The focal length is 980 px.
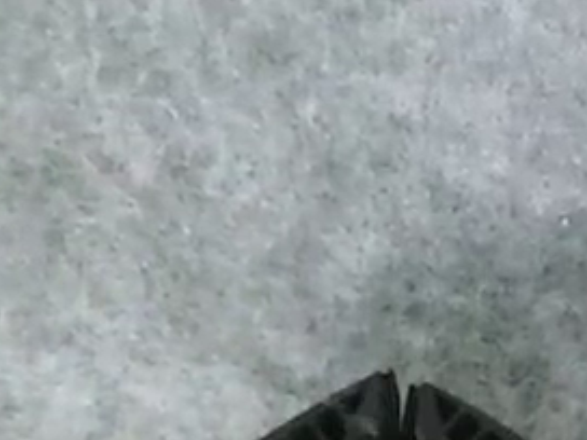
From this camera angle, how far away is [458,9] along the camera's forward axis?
0.415 feet

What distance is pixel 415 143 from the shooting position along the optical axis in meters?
0.13

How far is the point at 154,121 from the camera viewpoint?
5.20 inches

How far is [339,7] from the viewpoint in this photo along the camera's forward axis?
0.13 metres

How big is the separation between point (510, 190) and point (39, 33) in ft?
0.21

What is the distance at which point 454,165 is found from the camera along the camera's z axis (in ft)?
0.42

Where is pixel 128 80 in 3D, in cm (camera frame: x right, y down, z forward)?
(-2.1, -1.8, 13.2)

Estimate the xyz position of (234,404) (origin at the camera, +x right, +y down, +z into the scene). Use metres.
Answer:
(-0.008, 0.024, 0.130)

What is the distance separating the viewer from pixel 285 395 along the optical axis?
0.13m

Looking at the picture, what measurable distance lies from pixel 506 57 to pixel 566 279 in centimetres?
3.0

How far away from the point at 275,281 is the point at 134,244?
1.9 centimetres

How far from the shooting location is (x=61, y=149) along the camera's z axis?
0.13 metres

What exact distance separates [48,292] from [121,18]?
3.7cm

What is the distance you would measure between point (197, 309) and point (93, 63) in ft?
0.11

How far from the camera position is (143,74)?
0.13m

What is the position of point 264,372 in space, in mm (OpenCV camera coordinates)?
(-4, 20, 130)

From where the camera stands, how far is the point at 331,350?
129 mm

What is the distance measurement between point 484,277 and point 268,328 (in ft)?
0.10
